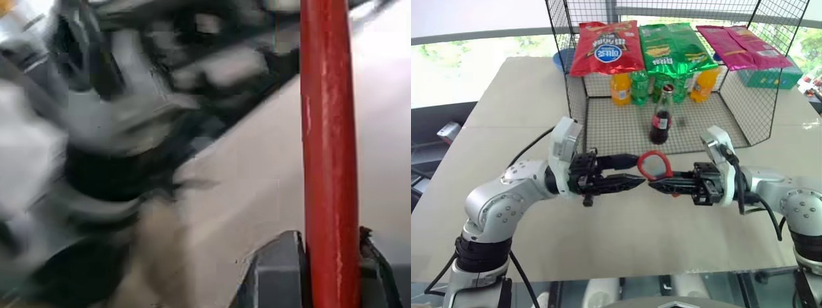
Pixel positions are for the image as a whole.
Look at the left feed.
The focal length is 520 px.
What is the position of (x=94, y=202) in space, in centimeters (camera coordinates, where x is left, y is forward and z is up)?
(6.8, 33.2, -3.0)

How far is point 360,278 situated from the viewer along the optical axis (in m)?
0.073

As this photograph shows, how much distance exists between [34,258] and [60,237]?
0.77 inches

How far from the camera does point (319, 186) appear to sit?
7.1 centimetres

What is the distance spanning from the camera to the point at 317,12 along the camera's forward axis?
0.082 meters

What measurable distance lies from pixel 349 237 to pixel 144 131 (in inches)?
9.38

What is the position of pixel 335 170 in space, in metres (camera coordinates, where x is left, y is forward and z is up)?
(-0.018, 0.070, -0.002)

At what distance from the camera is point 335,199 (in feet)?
0.227

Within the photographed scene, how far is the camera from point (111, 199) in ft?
1.090

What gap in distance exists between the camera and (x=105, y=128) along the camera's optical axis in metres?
0.289

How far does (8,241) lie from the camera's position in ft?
1.061

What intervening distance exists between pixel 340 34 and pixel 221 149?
1.919ft

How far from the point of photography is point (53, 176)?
13.28 inches

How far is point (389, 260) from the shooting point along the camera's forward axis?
7.5 cm

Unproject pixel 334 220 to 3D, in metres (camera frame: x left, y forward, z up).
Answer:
(-0.017, 0.069, -0.009)

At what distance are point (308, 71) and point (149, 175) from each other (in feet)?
0.835
